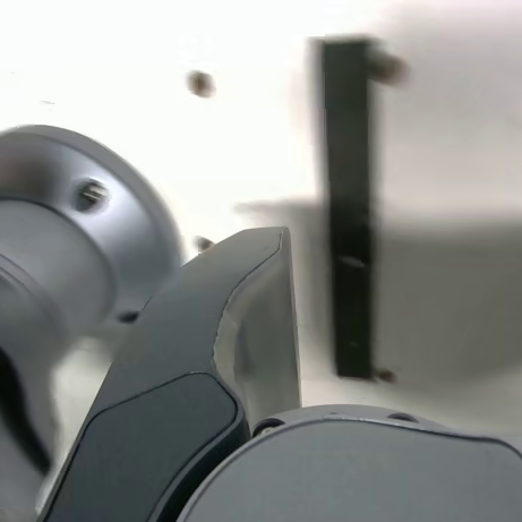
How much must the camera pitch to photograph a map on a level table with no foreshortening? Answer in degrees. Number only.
36

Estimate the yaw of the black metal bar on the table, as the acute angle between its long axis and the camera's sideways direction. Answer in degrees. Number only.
82

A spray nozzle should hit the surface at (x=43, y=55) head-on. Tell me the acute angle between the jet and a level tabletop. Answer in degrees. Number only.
90

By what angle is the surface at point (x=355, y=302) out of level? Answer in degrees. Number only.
0

